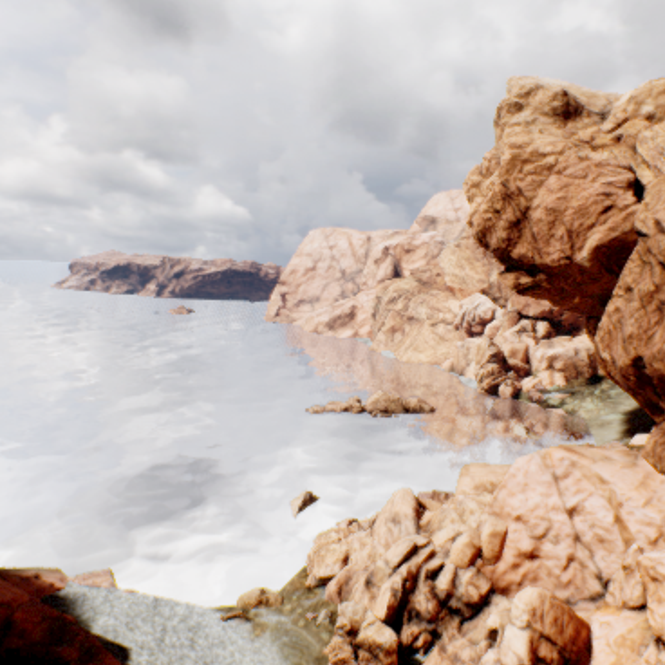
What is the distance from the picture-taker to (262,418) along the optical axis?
72192mm

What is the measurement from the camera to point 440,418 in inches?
2965

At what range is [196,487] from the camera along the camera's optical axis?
51.4 m

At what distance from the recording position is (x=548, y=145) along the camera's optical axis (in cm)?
5550

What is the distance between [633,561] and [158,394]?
6616 centimetres

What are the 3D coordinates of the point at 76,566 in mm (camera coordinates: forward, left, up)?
(38668, 16413, -14979)

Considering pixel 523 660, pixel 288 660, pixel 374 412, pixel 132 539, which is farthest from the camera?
pixel 374 412

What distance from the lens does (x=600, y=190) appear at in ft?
166

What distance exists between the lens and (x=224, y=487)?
170 feet

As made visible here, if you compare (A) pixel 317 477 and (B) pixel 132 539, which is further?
(A) pixel 317 477

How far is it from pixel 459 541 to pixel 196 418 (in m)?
45.7

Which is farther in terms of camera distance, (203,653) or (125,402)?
(125,402)

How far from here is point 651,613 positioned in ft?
79.3

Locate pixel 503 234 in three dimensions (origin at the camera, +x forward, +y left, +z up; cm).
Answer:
(5888, -1775, 1030)

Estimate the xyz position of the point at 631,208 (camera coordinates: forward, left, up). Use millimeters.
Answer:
(48914, -26045, 10831)

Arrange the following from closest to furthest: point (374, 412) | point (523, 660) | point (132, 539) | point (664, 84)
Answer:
point (523, 660)
point (132, 539)
point (664, 84)
point (374, 412)

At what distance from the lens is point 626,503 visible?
90.1 feet

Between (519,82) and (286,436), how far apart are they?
164ft

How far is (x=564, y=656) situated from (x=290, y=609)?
50.8ft

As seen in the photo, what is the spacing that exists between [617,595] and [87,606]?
2739cm

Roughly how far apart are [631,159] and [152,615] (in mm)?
52809

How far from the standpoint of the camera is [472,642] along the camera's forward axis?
29.4 m

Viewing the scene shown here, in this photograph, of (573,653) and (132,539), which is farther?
(132,539)
